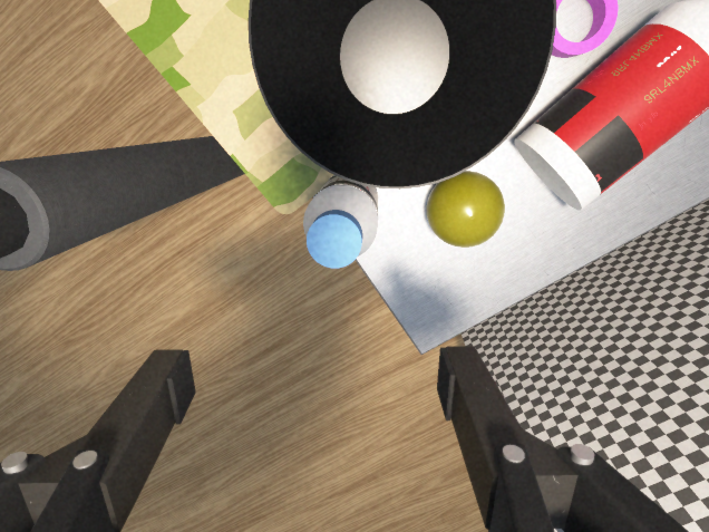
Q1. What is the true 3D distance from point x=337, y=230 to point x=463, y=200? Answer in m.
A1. 0.111

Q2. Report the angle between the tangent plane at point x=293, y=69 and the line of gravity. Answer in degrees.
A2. 25

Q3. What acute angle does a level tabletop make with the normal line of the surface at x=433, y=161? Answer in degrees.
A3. 25

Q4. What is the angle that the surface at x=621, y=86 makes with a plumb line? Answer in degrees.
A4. 50

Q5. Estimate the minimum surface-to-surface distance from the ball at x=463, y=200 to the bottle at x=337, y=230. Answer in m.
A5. 0.036

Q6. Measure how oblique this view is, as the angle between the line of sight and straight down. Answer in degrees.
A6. 19

